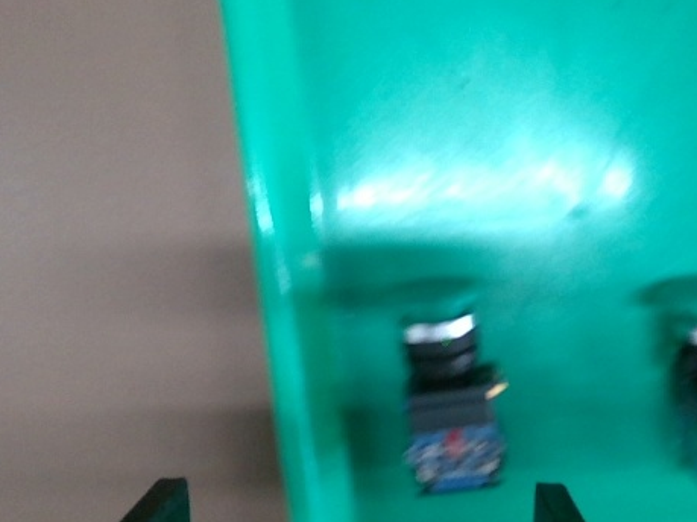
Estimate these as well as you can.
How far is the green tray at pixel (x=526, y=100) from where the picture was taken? 9.1 inches
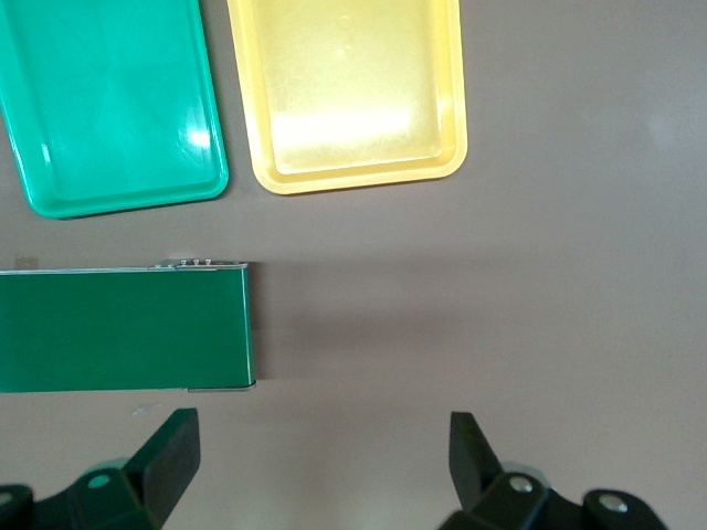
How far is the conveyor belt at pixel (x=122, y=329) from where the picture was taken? 20.1 inches
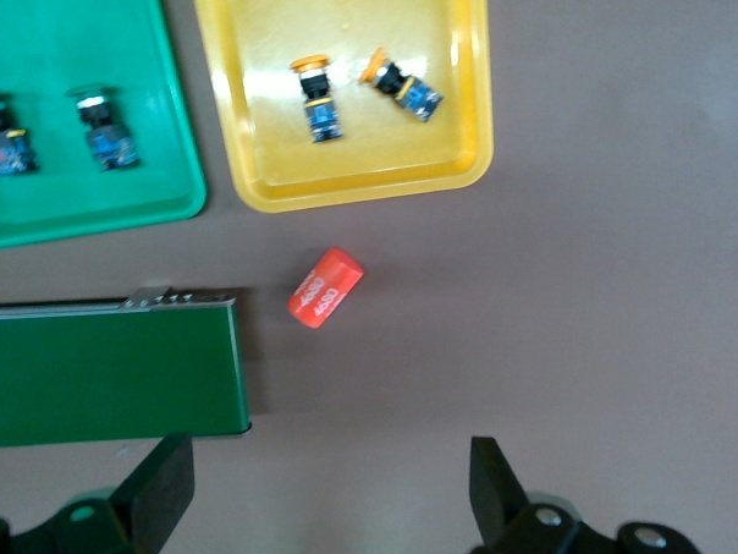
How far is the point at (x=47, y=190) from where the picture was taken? 19.5 inches
